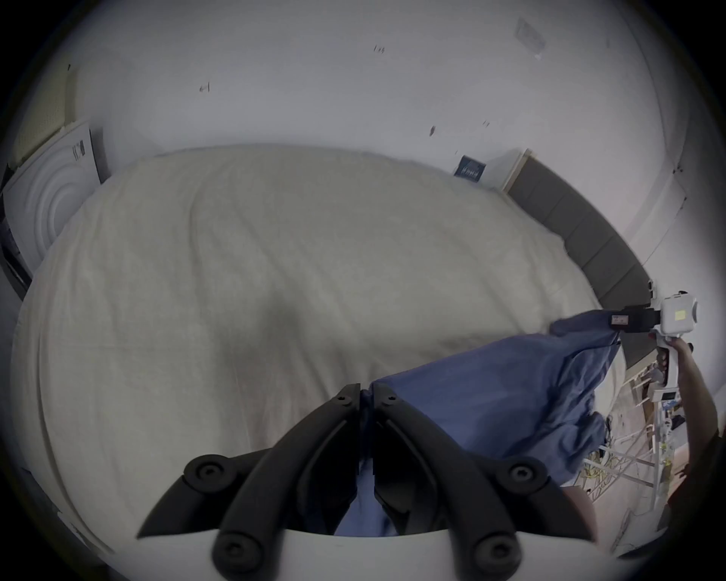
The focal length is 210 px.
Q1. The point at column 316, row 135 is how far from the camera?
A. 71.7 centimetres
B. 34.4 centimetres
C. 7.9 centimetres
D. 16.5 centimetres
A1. A. 71.7 centimetres

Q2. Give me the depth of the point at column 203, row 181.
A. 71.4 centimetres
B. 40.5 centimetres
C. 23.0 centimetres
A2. B. 40.5 centimetres

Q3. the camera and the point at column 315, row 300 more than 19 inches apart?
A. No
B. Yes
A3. A. No

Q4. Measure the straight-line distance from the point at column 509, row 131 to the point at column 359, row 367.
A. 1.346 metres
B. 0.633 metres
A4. A. 1.346 metres

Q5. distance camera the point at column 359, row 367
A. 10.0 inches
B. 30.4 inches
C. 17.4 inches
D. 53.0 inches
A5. A. 10.0 inches

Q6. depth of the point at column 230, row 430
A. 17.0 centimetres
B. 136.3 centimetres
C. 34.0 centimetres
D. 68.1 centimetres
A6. A. 17.0 centimetres

